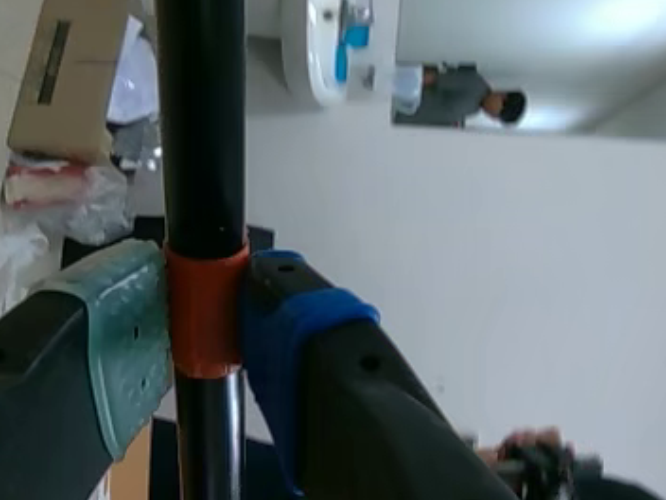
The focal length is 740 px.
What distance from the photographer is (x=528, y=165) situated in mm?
2257

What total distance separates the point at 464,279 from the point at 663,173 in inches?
25.15

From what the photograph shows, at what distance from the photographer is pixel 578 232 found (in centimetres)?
223.4

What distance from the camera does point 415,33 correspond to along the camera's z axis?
7.551 feet

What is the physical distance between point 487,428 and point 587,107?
1.00 metres

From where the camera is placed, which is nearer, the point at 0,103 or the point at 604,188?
the point at 0,103

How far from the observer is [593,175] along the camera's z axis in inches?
87.76

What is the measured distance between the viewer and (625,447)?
220.2 centimetres

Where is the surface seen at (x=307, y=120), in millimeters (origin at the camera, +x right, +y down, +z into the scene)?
(-84, -409, 2348)

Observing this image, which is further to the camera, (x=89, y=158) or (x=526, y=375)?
(x=526, y=375)

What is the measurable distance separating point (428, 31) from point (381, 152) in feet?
1.30

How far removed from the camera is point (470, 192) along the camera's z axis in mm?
2281

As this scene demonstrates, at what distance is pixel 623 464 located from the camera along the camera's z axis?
2.20 metres

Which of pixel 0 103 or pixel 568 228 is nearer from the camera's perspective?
pixel 0 103

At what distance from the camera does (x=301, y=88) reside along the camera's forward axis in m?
2.15

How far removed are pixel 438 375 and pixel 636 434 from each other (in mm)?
585

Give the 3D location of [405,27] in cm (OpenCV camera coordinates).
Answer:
(22.1, -68.5, 230.5)
